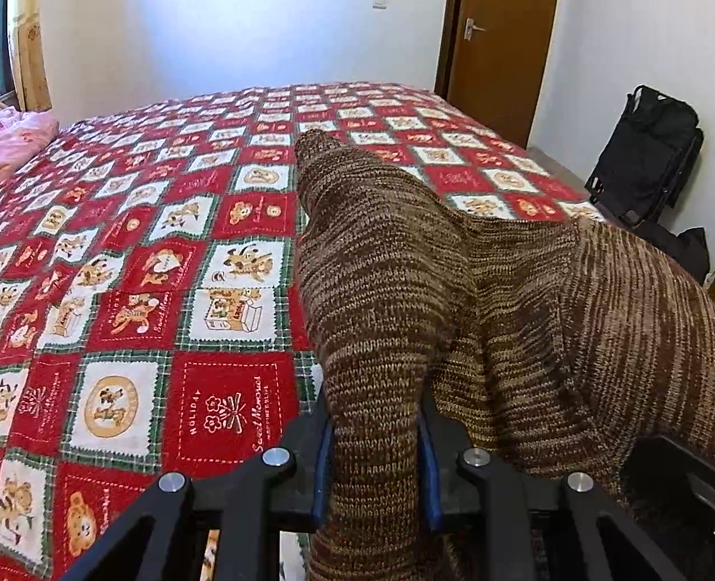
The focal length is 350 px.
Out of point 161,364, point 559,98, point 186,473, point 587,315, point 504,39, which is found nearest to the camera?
point 587,315

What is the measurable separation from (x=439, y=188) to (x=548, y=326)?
401mm

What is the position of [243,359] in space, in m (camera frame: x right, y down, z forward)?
(-0.085, 0.051, 0.246)

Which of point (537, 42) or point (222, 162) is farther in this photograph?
point (537, 42)

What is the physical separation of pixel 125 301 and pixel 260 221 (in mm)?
176

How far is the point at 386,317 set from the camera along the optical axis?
0.301 ft

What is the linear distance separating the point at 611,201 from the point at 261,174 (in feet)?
6.598

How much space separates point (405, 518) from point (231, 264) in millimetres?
303

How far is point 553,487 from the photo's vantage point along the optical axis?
60mm

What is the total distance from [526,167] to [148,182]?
0.683 m

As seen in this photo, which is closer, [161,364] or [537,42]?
[161,364]

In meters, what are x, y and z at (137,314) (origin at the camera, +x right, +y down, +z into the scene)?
(-0.200, 0.020, 0.269)

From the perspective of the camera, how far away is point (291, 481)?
0.224ft

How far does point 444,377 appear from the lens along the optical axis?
0.339 feet

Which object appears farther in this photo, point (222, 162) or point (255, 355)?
point (222, 162)

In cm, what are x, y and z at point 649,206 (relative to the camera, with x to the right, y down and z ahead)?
(151.0, -45.3, 130.0)

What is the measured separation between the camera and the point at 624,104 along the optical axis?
4.778 ft

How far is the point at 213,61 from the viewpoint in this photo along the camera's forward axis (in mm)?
1635

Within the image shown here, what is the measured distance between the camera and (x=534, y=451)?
8.8cm

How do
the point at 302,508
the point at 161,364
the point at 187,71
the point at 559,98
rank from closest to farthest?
the point at 302,508, the point at 161,364, the point at 187,71, the point at 559,98

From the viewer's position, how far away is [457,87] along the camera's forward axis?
6.694 ft

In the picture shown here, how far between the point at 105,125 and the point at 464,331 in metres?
1.392

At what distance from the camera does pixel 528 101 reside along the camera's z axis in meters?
2.174
